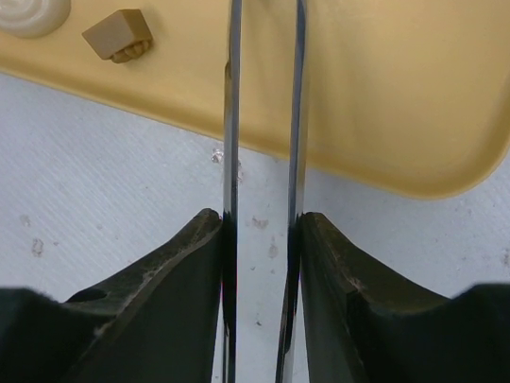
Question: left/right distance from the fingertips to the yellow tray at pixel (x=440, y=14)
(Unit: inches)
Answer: right: 3.0 inches

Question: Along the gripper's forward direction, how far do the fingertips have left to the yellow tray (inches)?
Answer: about 3.1 inches

